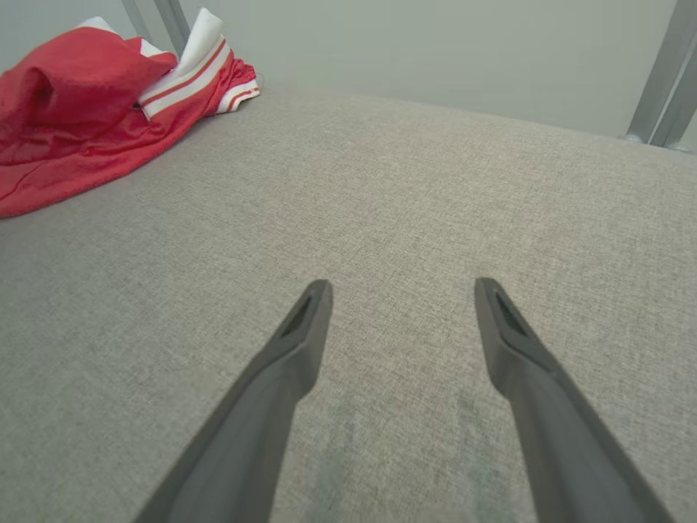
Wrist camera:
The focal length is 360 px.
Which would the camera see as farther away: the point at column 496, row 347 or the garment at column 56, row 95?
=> The more distant is the garment at column 56, row 95.
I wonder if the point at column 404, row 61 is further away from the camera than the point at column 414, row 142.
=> Yes.
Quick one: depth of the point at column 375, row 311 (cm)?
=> Looks like 18 centimeters.
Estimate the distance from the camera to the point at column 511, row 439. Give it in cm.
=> Looks like 13 centimeters.
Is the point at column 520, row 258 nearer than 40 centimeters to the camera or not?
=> Yes.
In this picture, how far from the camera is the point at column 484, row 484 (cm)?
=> Roughly 12 centimeters.
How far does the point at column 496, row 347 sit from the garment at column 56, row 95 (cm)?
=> Best guess: 35 centimeters.
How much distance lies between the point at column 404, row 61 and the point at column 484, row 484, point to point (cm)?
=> roughly 68 centimeters
